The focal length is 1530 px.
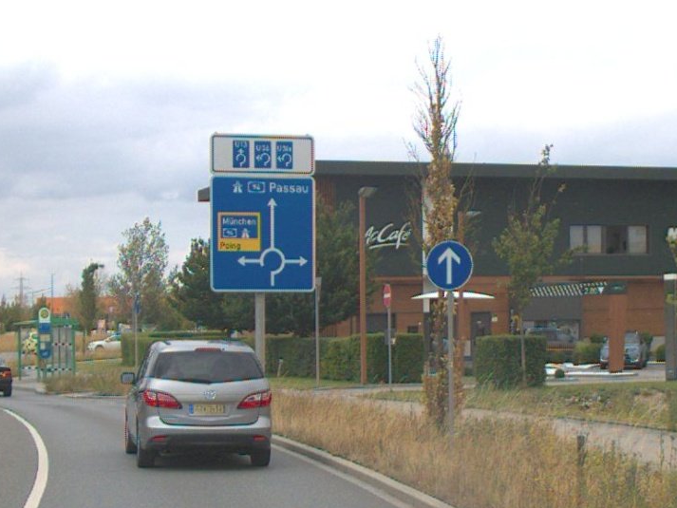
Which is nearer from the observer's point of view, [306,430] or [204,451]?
[204,451]

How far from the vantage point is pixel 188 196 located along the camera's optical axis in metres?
35.6

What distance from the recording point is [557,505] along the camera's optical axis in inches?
486

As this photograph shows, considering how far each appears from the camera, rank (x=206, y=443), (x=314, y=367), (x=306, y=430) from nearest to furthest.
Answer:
(x=206, y=443) → (x=306, y=430) → (x=314, y=367)

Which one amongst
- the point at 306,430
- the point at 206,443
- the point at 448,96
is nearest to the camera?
the point at 206,443

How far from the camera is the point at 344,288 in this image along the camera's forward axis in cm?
5680

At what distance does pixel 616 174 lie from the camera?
3079 inches

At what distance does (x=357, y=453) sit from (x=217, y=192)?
1628cm

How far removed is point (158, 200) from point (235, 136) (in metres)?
3.42

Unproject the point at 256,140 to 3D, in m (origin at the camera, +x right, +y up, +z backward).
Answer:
(-1.92, 2.53, -36.15)

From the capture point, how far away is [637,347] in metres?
66.8

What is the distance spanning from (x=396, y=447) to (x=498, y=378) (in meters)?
23.1

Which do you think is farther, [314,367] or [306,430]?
[314,367]

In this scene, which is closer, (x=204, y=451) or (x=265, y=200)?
(x=204, y=451)

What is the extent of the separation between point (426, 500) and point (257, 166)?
2202cm

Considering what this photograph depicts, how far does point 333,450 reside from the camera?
843 inches

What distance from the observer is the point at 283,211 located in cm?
3627

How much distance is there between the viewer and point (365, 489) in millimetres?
16912

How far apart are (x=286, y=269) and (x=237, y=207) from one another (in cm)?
180

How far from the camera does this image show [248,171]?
36.1 m

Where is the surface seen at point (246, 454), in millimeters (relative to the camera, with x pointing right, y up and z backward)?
(-1180, -2454, -19563)

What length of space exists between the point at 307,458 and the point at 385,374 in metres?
28.0

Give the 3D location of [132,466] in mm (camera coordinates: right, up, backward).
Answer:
(-2734, -2690, -20167)
